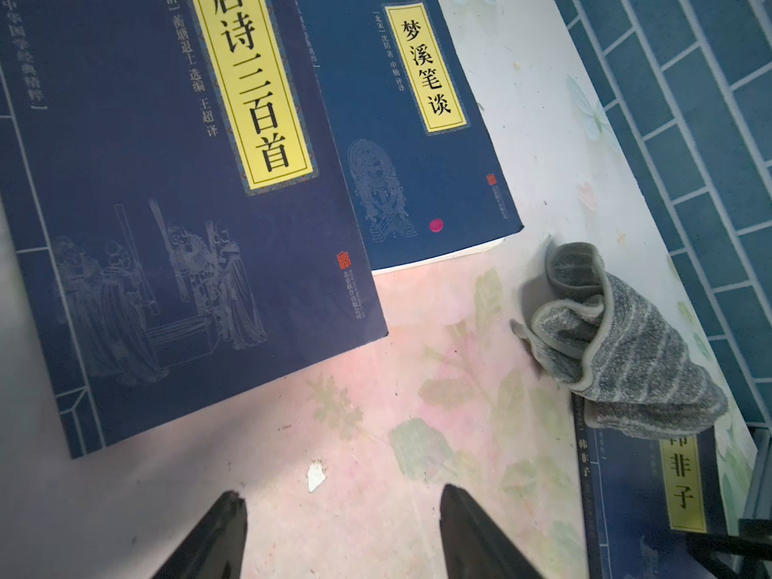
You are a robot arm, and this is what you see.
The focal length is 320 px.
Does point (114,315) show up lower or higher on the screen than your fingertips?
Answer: In the picture, point (114,315) appears higher than the fingertips.
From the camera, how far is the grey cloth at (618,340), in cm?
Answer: 21.6 cm, roughly.
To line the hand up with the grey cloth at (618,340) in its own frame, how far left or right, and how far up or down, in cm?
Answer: It's 18.4 cm right and 2.7 cm down in the gripper's frame.
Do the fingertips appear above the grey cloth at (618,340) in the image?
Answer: No.
